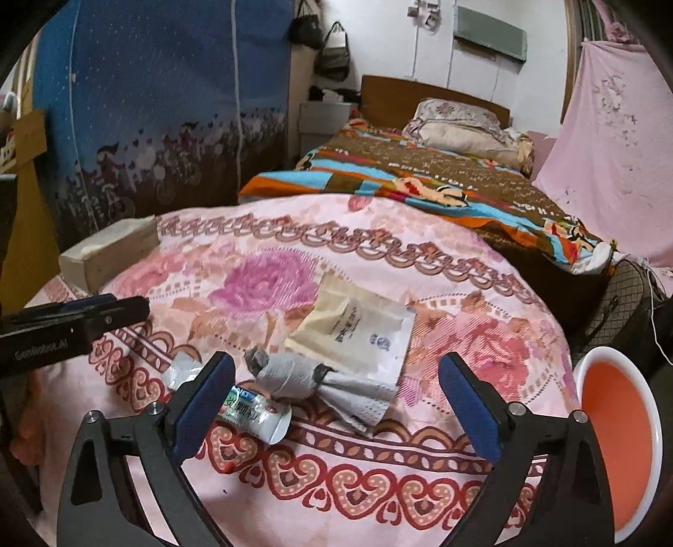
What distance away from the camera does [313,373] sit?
113mm

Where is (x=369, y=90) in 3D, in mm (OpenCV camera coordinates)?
(313, -1684, 1829)

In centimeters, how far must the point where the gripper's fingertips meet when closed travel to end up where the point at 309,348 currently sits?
1.8

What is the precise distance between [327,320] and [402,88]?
7.931 feet

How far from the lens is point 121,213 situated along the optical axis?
1.834 feet

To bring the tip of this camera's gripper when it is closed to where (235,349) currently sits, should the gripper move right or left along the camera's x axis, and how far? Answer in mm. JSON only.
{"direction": "left", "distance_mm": 58}

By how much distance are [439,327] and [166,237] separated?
0.312 metres

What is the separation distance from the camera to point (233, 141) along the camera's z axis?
0.990 m

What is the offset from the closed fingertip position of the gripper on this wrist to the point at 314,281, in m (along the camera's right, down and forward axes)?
(-0.015, -0.036, 0.059)

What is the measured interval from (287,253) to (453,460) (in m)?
0.183

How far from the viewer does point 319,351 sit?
0.140m

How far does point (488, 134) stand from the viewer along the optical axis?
1.421 metres

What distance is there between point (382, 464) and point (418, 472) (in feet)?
0.058

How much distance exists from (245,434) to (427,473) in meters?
0.088

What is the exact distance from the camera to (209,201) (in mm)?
969

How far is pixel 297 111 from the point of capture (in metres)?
1.712

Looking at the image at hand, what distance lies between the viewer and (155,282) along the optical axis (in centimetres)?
18.6

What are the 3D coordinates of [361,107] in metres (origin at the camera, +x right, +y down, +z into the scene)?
(0.244, -1.540, 1.930)

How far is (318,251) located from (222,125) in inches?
40.55

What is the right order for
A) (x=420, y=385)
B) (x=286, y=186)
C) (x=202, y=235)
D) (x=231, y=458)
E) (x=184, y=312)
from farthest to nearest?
1. (x=286, y=186)
2. (x=202, y=235)
3. (x=184, y=312)
4. (x=420, y=385)
5. (x=231, y=458)

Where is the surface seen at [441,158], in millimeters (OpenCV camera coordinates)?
(598, -678, 1238)

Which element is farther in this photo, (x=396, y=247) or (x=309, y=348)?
(x=396, y=247)

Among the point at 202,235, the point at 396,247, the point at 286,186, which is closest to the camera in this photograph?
the point at 396,247

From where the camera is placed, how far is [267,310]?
0.530 ft

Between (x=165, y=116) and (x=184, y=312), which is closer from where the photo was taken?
(x=184, y=312)

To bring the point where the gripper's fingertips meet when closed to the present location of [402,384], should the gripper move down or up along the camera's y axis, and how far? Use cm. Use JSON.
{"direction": "down", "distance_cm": 2.1}

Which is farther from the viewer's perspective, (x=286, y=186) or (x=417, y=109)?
(x=417, y=109)
